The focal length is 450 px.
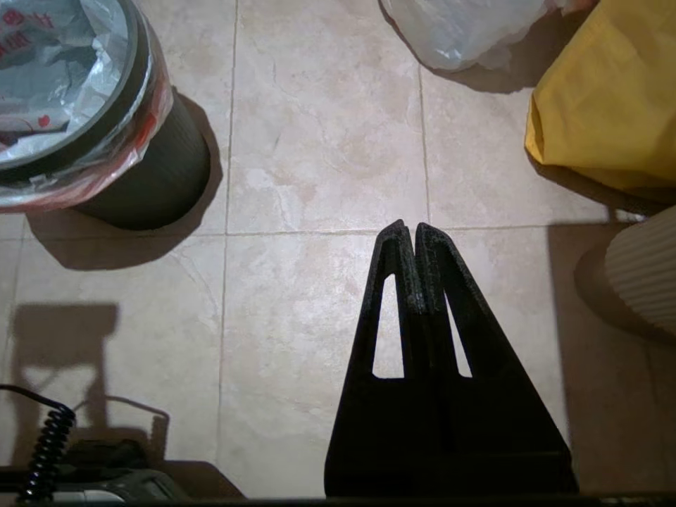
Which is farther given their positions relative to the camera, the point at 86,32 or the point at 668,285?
the point at 86,32

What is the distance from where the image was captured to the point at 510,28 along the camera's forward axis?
552mm

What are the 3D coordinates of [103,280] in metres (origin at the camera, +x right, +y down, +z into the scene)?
(-0.337, 0.039, 0.685)

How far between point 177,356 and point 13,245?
0.31m

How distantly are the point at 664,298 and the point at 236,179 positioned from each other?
582 mm

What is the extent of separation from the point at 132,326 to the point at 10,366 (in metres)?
0.17

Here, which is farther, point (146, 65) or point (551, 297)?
point (551, 297)

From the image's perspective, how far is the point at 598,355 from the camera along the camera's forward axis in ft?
1.96

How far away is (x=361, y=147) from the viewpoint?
696 mm

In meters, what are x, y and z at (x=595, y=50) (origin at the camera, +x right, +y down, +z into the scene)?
(0.297, -0.235, 0.497)

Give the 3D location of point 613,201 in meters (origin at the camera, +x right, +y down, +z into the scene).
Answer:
(0.414, -0.078, 0.645)

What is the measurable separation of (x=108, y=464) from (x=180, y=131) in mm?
394

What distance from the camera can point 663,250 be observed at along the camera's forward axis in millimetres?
442

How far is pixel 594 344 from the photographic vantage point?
0.60 metres

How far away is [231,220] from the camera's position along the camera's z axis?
2.260 ft

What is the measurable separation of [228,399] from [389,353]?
22.7 cm

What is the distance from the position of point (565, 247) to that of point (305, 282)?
381 mm

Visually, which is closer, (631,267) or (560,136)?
(631,267)

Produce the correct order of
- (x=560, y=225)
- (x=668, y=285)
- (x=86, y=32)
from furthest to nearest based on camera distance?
(x=560, y=225) → (x=86, y=32) → (x=668, y=285)

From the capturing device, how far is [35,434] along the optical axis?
64.3 cm

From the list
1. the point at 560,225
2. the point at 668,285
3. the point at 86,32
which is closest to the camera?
the point at 668,285

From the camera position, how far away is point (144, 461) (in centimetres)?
60.5

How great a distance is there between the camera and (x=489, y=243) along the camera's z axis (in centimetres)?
64.6
